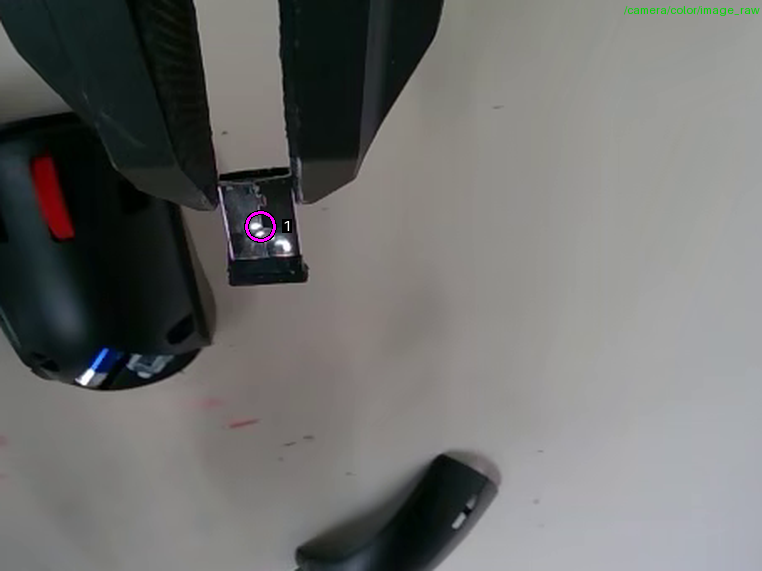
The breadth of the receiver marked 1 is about 0.012 m.
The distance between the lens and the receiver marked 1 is 0.109 m.
